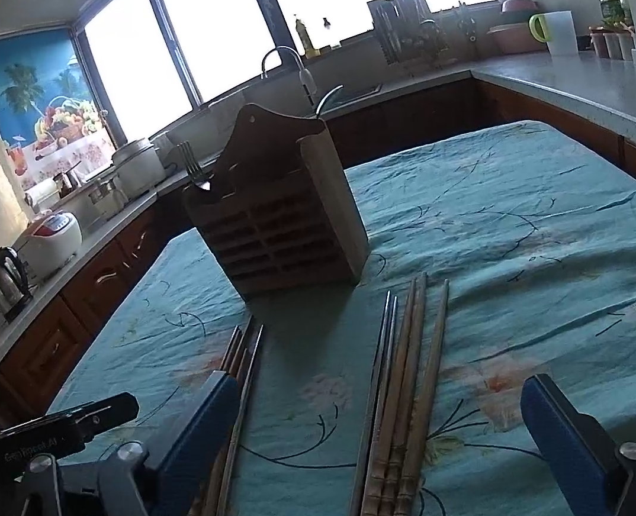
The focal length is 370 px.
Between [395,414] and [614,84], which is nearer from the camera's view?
[395,414]

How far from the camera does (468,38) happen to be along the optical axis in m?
1.311

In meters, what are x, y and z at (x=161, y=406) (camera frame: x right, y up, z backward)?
(-0.151, -0.134, -0.299)

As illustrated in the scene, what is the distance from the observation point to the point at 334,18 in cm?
167.1

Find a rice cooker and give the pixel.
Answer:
(54, 236)

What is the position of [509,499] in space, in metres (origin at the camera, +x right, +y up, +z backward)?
(0.082, -0.110, -0.121)

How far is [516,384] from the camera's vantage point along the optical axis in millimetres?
172

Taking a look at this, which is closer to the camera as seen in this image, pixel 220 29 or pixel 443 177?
pixel 443 177

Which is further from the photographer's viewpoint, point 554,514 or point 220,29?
point 220,29

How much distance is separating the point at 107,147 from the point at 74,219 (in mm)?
1165

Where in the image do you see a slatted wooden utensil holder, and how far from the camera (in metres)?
[282,216], 0.319 metres

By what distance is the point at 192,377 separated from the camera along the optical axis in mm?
318

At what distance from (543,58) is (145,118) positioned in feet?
7.523

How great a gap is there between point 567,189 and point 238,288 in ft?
1.196

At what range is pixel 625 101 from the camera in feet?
1.072

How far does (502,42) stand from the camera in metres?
1.247

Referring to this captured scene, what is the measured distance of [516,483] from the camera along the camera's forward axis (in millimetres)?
126

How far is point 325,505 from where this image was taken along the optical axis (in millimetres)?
163

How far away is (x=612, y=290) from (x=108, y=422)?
1.106 feet
